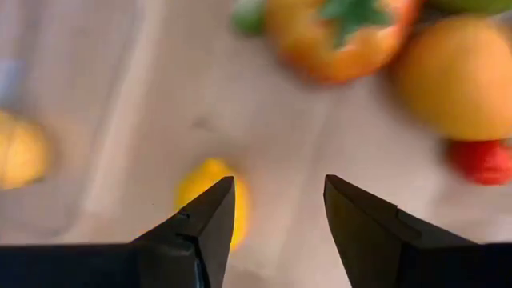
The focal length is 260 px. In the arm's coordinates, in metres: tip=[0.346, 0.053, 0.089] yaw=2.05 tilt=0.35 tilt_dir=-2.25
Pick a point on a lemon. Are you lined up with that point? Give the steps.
Lemon: at (206, 178)
Going straight down, the gripper lands at: (287, 164)
Offset right in the picture: about -0.059 m
Offset up in the picture: about -0.010 m
Picture right, in the arm's axes = (cos(yaw), sin(yaw)) = (cos(2.05), sin(2.05)) = (-0.461, 0.887)
Picture up, in the arm's axes = (-sin(yaw), cos(yaw)) = (-0.887, -0.461)
Move = offset right * picture right + offset up * picture up = -0.059 * (-0.461, 0.887) + (-0.010) * (-0.887, -0.461) = (0.036, -0.048) m
New position = tip + move = (0.346, 0.053) + (0.036, -0.048) = (0.382, 0.005) m
Distance to move = sqrt(0.036^2 + (-0.048)^2) = 0.060 m
Lined up (within 0.02 m)? 0.060 >= 0.02, so no
